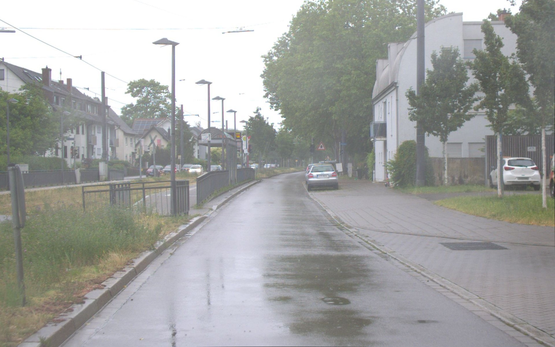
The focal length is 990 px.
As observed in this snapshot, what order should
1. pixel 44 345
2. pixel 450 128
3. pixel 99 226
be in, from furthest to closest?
pixel 450 128 > pixel 99 226 > pixel 44 345

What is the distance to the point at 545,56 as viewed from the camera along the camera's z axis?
22859mm

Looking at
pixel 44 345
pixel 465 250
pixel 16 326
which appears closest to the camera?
pixel 44 345

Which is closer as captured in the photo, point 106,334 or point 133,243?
point 106,334

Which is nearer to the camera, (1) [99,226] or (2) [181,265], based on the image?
(2) [181,265]

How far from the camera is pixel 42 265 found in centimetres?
1065

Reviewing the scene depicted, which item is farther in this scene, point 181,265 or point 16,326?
point 181,265

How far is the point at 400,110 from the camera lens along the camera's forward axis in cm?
5790

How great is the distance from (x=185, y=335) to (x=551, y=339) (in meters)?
3.13

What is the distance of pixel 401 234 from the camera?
2083 centimetres

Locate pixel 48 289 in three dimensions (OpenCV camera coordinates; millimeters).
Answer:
(-2376, 1240, 10382)

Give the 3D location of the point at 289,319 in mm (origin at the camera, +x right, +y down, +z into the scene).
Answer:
(134, 1414, 9401)

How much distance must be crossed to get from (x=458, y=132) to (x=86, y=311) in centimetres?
4559

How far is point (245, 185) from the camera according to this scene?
54.6 meters

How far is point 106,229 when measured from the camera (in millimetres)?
14034

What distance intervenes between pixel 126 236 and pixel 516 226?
9.79m

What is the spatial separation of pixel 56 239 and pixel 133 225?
126 inches

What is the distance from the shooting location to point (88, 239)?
1326 centimetres

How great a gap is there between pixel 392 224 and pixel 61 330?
16060mm

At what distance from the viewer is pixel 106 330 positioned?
895 cm

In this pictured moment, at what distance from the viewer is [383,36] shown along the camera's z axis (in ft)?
239

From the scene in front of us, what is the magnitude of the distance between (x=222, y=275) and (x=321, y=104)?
63089mm

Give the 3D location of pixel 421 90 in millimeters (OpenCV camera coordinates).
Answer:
(6802, -3685, 46073)
